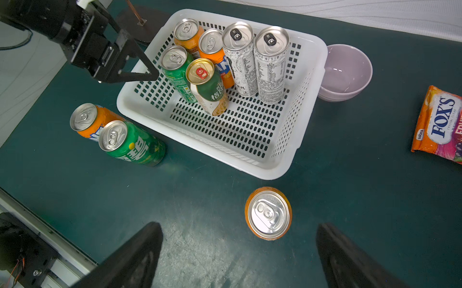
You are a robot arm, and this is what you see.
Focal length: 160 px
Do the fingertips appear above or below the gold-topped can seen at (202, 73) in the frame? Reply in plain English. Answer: The fingertips appear below the gold-topped can seen at (202, 73) in the frame.
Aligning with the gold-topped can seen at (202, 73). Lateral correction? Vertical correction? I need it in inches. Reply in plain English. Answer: It needs 2.4 inches left and 2.3 inches up.
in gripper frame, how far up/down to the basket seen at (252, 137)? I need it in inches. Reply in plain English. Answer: Move the gripper 2.8 inches down.
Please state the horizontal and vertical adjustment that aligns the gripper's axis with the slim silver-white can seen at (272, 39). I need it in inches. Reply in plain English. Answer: Go 2.2 inches right and 4.2 inches up.
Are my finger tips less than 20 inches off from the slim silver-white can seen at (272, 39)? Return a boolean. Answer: true
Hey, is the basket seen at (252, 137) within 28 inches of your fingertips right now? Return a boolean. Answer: true
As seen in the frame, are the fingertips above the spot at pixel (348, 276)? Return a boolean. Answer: True.
